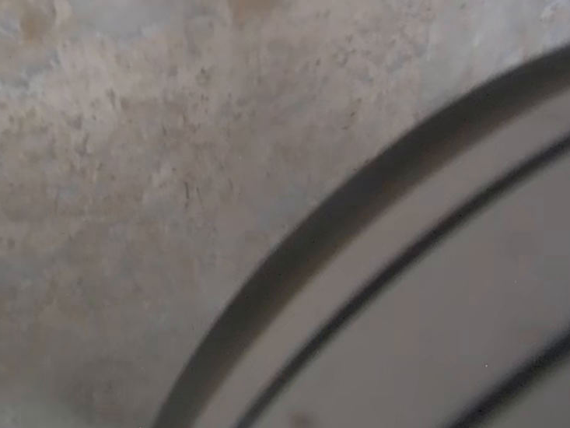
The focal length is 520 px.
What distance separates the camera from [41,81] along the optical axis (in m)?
0.074

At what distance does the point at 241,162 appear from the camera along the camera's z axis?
0.339 ft

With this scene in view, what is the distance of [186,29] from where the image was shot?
0.088m

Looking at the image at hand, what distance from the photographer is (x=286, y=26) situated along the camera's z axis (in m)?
0.101

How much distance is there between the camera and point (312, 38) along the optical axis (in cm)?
10.6

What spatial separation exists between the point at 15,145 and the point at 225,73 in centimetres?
4.0

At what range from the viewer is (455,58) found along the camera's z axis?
0.134 metres

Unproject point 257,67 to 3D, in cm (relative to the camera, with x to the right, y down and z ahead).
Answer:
(-0.6, -2.6, 9.9)

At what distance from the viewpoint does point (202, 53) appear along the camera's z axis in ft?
0.299

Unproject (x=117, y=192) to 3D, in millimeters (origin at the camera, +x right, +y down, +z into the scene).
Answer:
(-30, -3, 88)

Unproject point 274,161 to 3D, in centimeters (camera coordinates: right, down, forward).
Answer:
(-0.3, -1.0, 10.8)

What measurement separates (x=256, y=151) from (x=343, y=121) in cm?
2.3

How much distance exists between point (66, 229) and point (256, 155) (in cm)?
4.0

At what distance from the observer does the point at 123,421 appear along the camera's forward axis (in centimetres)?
10.3

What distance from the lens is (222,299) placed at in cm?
11.0
